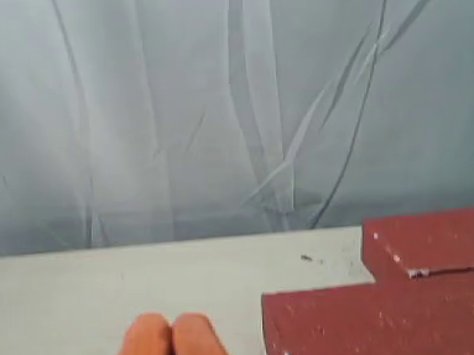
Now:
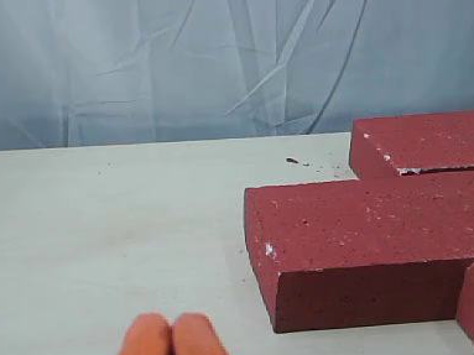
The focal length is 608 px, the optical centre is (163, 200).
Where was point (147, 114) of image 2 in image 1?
[165, 213]
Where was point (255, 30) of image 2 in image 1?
[264, 134]
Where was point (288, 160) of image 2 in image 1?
[303, 257]
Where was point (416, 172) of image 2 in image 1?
[425, 274]
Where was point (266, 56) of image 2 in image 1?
[275, 157]
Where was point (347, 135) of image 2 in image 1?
[357, 231]
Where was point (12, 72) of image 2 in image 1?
[39, 180]
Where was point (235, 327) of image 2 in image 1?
out of view
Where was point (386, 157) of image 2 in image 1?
[396, 258]
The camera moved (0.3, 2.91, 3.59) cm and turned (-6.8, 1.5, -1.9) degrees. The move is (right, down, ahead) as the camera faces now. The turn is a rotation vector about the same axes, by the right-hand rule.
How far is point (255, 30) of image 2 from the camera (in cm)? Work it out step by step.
Same point in image 1: (264, 134)
Lens distortion: small
With the camera's turn undone = (264, 134) rotated by (6.8, -1.5, 1.9) degrees = (253, 63)
Shift in y = 63 − 30 = 33 px
Pixels from centre = 63 − 200 = -137 px
Depth = (focal length × move down − pixels from centre × move ahead) / shift = (608 × 2.91 − (-137) × 3.59) / 33 = (1769.28 − (-491.83)) / 33 = 2261.11 / 33 = 68.5 cm
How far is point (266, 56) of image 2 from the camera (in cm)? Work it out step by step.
Same point in image 1: (275, 157)
Lens distortion: small
With the camera's turn undone = (275, 157) rotated by (6.8, -1.5, 1.9) degrees = (263, 87)
Shift in y = 87 − 56 = 31 px
Pixels from centre = 87 − 200 = -113 px
Depth = (focal length × move down − pixels from centre × move ahead) / shift = (608 × 2.91 − (-113) × 3.59) / 31 = (1769.28 − (-405.67)) / 31 = 2174.95 / 31 = 70.2 cm
